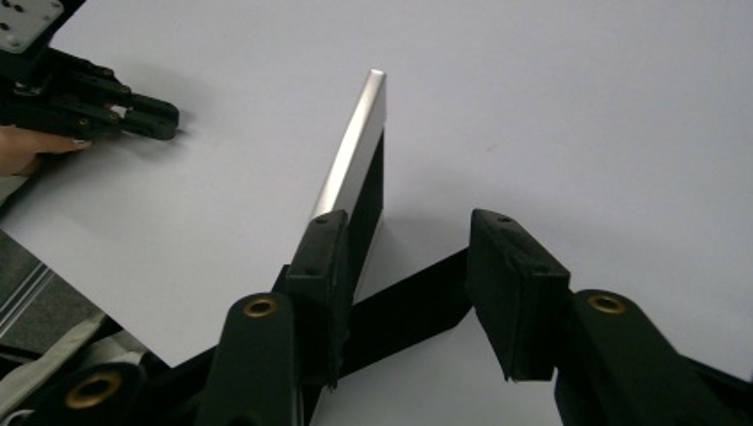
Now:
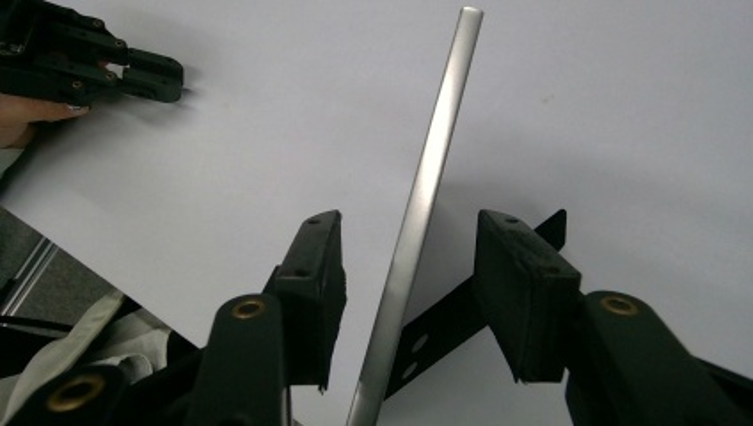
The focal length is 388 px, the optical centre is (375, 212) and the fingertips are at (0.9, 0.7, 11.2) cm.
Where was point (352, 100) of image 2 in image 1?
[325, 143]
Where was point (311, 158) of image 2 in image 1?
[287, 192]
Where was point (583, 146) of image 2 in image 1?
[521, 188]
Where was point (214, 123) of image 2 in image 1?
[203, 159]
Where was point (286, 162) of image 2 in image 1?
[265, 195]
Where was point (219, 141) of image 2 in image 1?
[205, 175]
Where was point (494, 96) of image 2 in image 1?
[446, 144]
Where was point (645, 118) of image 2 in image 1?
[574, 167]
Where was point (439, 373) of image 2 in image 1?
[381, 373]
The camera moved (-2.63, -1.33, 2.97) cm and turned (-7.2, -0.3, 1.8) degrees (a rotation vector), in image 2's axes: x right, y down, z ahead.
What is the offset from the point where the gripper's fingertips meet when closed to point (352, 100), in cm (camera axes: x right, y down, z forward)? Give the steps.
Same point in image 1: (325, 143)
Lens distortion: small
Corrected for the turn = (325, 143) rotated by (7.2, 0.3, -1.8) degrees = (323, 93)
Disparity in x = 323 − 352 = -29 px
Pixels from centre = 323 − 375 = -52 px
Depth = (focal length × move right − pixels from centre × move ahead) ÷ disparity = (388 × (-2.63) − (-52) × 2.97) ÷ (-29) = (-1020.44 − (-154.44)) ÷ (-29) = -866 ÷ (-29) = 29.9 cm
Right of the camera = (x − centre x) × depth ÷ focal length = (352 − 375) × 29.9 ÷ 388 = -1.8 cm
Down from the camera = (y − centre y) × depth ÷ focal length = (100 − 212) × 29.9 ÷ 388 = -8.6 cm
Offset = (right, down, depth) − fingertips = (-1.8, -8.6, 29.9) − (0.9, 0.7, 11.2) = (-2.7, -9.3, 18.7) cm
If I closed now, would that point be between the fingertips? no
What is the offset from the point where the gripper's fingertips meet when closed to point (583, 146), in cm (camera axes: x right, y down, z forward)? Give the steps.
Same point in image 1: (521, 188)
Lens distortion: small
Corrected for the turn = (521, 188) rotated by (7.2, 0.3, -1.8) degrees = (524, 134)
Disparity in x = 524 − 583 = -59 px
Pixels from centre = 524 − 375 = 149 px
Depth = (focal length × move right − pixels from centre × move ahead) ÷ disparity = (388 × (-2.63) − 149 × 2.97) ÷ (-59) = (-1020.44 − 442.53) ÷ (-59) = -1462.97 ÷ (-59) = 24.8 cm
Right of the camera = (x − centre x) × depth ÷ focal length = (583 − 375) × 24.8 ÷ 388 = 13.3 cm
Down from the camera = (y − centre y) × depth ÷ focal length = (146 − 212) × 24.8 ÷ 388 = -4.2 cm
Offset = (right, down, depth) − fingertips = (13.3, -4.2, 24.8) − (0.9, 0.7, 11.2) = (12.4, -4.9, 13.6) cm
If I closed now, would that point be between the fingertips? no
